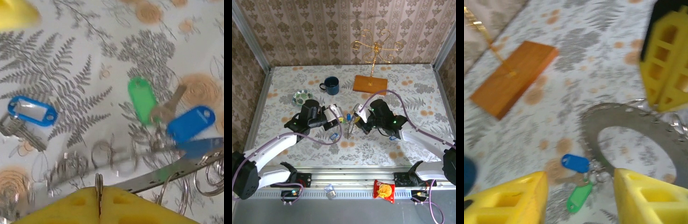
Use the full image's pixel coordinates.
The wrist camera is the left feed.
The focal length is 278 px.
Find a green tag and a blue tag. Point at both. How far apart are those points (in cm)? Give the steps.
Green tag: at (142, 100), depth ≈ 26.1 cm
Blue tag: at (191, 123), depth ≈ 24.5 cm
Difference in the image plane ≈ 4.6 cm
Depth difference = 26.1 - 24.5 = 1.6 cm
Straight-line distance = sqrt(difference in the image plane^2 + depth difference^2) = sqrt(4.6^2 + 1.6^2) = 4.9 cm
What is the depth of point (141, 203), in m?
0.077
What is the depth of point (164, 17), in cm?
30.5
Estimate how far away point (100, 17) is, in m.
0.309
